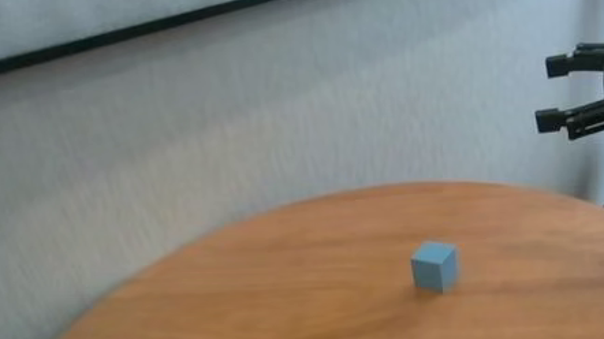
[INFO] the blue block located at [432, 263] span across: 4.0 centimeters
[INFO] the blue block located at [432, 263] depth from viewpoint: 46.0 centimeters
